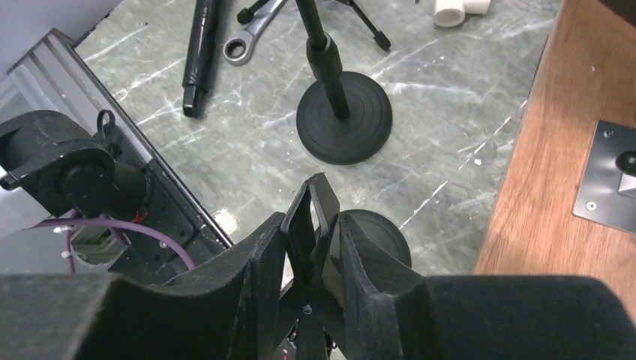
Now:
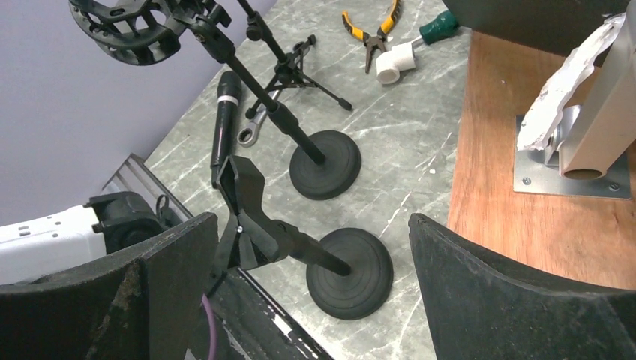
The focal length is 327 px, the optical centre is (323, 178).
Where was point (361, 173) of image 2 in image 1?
[388, 141]
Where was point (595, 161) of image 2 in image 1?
out of view
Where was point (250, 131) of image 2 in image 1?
[242, 43]
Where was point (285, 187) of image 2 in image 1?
[285, 136]
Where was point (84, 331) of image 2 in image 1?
on the gripper
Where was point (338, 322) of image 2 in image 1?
hidden
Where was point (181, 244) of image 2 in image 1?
on the gripper
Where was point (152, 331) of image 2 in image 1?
on the gripper
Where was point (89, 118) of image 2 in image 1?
out of view
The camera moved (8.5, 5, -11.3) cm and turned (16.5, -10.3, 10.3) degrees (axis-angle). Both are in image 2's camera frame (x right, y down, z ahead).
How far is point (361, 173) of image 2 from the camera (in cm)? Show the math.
In image 1: (388, 141)
Lens distortion: small
With the camera's turn undone = (388, 141) rotated by (-16.5, 10.3, -10.3) degrees = (453, 219)
Disparity in x = 453 - 361 = 92 px
Pixels from centre = 453 - 323 = 130 px
Depth = (focal length · move right - pixels from centre · move ahead) / disparity = (327 · 8.5 - 130 · (-11.3)) / 92 = (2779.5 - (-1469)) / 92 = 4248.5 / 92 = 46.2 cm
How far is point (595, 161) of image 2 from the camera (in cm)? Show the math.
In image 1: out of view, so can't triangulate
Depth ≈ 26.6 cm
